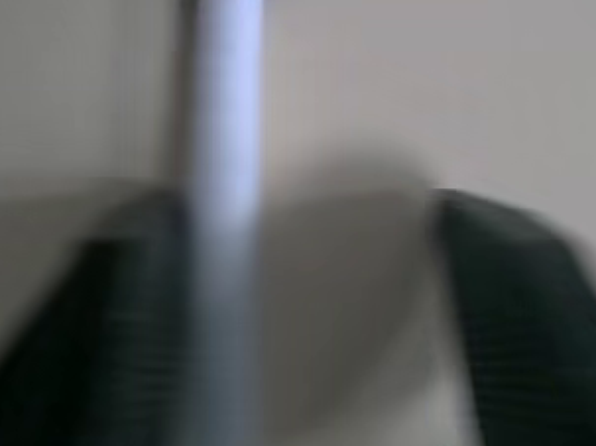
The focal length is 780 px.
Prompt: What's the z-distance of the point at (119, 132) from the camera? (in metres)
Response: about 0.110 m

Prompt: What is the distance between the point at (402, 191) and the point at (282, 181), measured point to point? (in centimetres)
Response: about 1.7 cm

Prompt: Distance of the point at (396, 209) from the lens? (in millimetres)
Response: about 112 mm

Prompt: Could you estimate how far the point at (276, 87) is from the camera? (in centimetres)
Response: about 11.3 cm

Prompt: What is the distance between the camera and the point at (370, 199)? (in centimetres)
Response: about 11.1 cm

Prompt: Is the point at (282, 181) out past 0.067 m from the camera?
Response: yes

